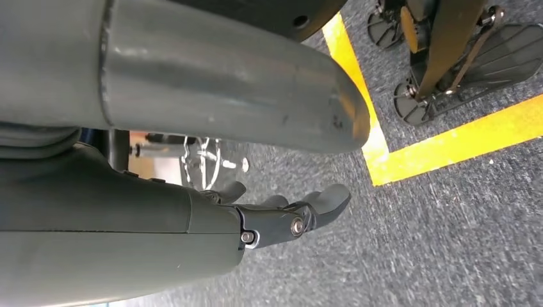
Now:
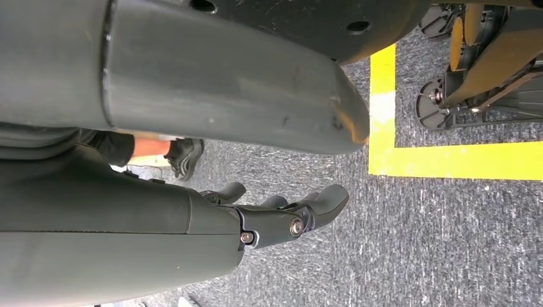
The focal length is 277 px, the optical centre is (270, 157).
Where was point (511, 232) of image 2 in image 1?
[534, 197]
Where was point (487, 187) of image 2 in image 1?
[491, 161]
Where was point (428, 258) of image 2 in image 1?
[464, 253]
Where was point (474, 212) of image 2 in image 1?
[489, 189]
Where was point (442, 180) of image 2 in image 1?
[446, 168]
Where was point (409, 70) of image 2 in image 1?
[378, 80]
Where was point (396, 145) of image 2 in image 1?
[390, 150]
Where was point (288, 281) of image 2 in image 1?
out of view
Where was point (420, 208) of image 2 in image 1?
[436, 203]
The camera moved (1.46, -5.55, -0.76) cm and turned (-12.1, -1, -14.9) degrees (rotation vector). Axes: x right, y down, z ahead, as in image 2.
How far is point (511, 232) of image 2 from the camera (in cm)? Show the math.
Same point in image 1: (534, 197)
Lens distortion: small
Corrected for the turn = (534, 197) rotated by (12.1, 1, 14.9) degrees = (523, 205)
Shift in y = 205 - 232 = -27 px
Pixels from centre = 205 - 157 = 48 px
Depth = (focal length * move down - pixels from centre * move ahead) / shift = (277 * (-5.55) - 48 * (-0.76)) / (-27) = (-1537.35 - (-36.48)) / (-27) = -1500.87 / (-27) = 55.6 cm
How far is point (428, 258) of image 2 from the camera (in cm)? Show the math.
Same point in image 1: (464, 253)
Lens distortion: small
Corrected for the turn = (464, 253) rotated by (12.1, 1, 14.9) degrees = (436, 236)
Shift in y = 236 - 258 = -22 px
Pixels from centre = 236 - 157 = 79 px
Depth = (focal length * move down - pixels from centre * move ahead) / shift = (277 * (-5.55) - 79 * (-0.76)) / (-22) = (-1537.35 - (-60.04)) / (-22) = -1477.31 / (-22) = 67.2 cm
